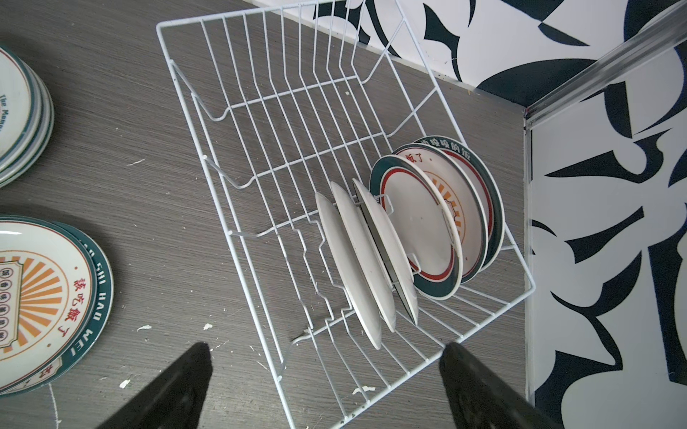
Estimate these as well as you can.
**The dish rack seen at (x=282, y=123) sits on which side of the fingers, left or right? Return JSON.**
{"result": "left"}

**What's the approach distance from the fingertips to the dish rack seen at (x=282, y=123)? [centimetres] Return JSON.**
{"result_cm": 36.3}

